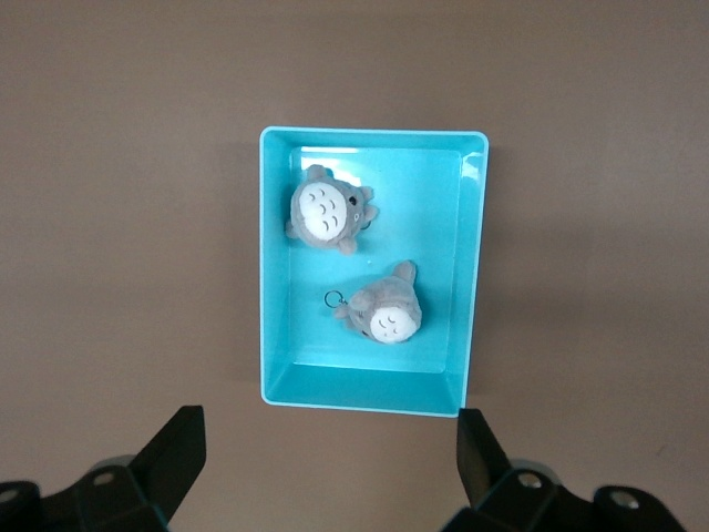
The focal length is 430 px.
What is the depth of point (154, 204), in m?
0.58
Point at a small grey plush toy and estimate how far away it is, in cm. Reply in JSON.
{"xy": [330, 211], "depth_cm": 49.9}
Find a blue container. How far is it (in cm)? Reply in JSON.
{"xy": [424, 176], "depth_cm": 55.4}
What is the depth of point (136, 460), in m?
0.12
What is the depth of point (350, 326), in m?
0.58
